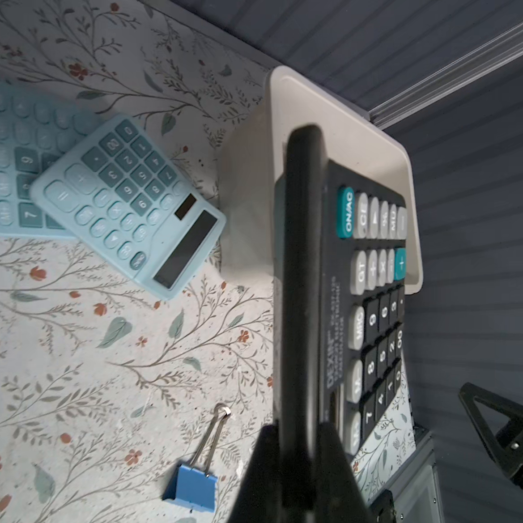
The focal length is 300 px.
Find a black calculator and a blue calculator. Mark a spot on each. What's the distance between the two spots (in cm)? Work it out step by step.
Black calculator: pixel (361, 261), depth: about 12.3 cm
Blue calculator: pixel (113, 191), depth: about 27.9 cm
Difference in the image plane: about 20.5 cm
Depth difference = 27.9 - 12.3 = 15.6 cm
Straight-line distance = sqrt(difference in the image plane^2 + depth difference^2) = sqrt(20.5^2 + 15.6^2) = 25.8 cm
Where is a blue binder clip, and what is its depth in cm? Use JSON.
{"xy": [191, 491], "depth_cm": 30.5}
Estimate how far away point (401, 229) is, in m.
0.175
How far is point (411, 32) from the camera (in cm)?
51.5
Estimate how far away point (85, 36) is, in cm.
30.8
